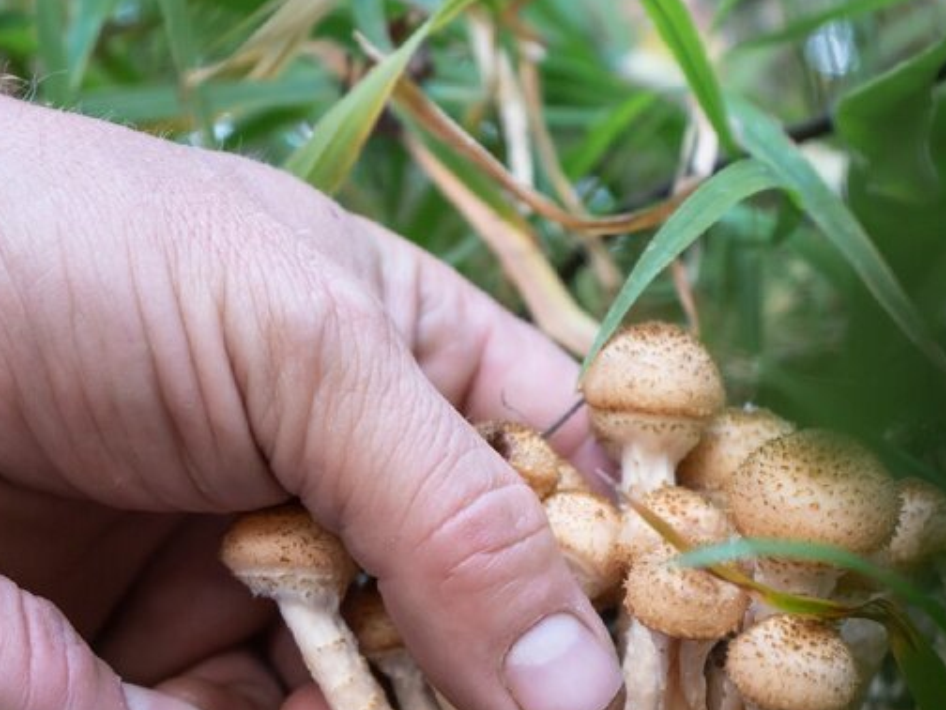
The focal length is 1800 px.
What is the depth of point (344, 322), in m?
0.246
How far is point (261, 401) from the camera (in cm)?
24.8
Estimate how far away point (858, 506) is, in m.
0.233
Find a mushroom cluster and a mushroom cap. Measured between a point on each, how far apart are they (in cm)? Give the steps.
Mushroom cluster: pixel (682, 662), depth ≈ 26.3 cm
Mushroom cap: pixel (815, 493), depth ≈ 23.4 cm
Difference in the image plane ≈ 2.8 cm
Depth difference = 26.3 - 23.4 = 2.9 cm
Straight-line distance = √(difference in the image plane² + depth difference²) = √(2.8² + 2.9²) = 4.0 cm
